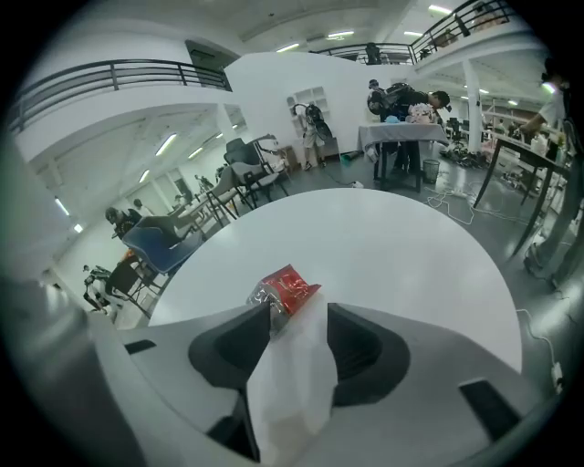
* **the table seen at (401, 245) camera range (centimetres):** 15.4
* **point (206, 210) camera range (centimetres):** 263.3
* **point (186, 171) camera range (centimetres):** 454.9
